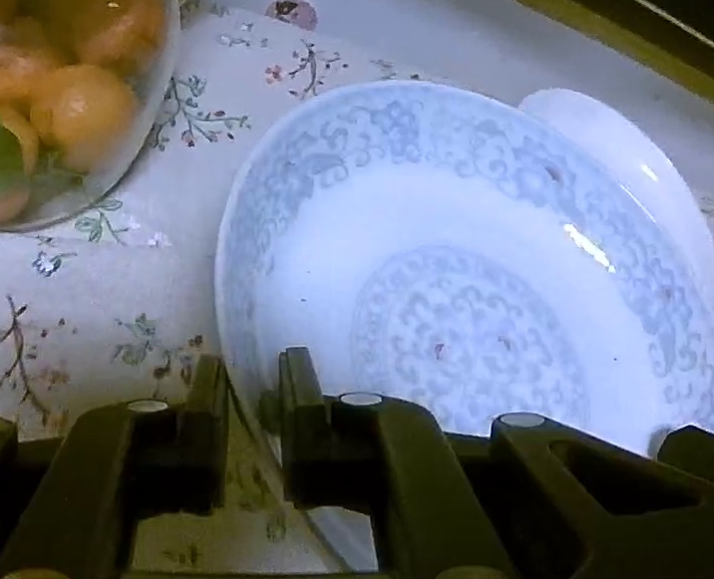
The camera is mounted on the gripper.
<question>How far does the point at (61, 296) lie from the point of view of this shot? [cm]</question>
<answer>24.9</answer>
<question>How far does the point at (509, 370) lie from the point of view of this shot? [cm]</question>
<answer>21.5</answer>
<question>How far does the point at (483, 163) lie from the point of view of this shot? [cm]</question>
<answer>23.6</answer>
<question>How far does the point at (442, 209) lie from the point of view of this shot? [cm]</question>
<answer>22.8</answer>
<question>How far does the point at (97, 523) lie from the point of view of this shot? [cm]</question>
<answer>7.0</answer>
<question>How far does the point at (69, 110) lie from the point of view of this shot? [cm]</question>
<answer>24.1</answer>
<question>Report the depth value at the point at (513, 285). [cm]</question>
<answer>22.9</answer>
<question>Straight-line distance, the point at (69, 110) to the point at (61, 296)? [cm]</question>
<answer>6.7</answer>
